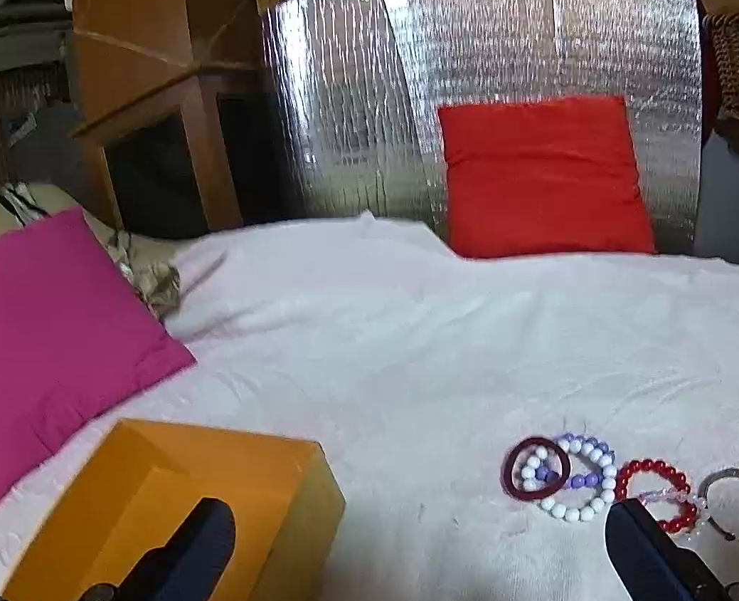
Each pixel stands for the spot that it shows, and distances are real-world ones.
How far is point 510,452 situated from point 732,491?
0.570ft

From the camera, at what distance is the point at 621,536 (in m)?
0.079

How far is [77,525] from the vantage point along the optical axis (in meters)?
0.252

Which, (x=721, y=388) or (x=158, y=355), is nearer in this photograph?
(x=721, y=388)

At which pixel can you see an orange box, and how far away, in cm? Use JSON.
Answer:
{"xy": [257, 535], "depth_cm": 25.8}

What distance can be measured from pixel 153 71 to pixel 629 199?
3.397 feet

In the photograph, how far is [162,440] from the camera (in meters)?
0.309

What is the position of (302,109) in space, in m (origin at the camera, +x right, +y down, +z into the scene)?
(-0.171, -0.474, 0.999)

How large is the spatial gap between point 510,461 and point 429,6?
37.42 inches

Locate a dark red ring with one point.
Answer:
[533, 467]

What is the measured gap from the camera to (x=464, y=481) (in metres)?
0.279

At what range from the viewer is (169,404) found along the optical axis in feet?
1.510

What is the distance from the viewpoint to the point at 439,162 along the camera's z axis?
3.223 ft

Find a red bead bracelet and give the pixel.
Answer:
(656, 488)

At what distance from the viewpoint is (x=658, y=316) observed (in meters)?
0.428

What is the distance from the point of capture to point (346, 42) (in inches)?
35.48

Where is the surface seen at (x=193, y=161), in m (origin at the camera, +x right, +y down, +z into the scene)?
(-0.392, -0.319, 0.890)

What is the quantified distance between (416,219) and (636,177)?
1.721 feet

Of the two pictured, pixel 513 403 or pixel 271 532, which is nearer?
pixel 271 532

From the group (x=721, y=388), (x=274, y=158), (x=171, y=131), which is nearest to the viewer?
(x=721, y=388)
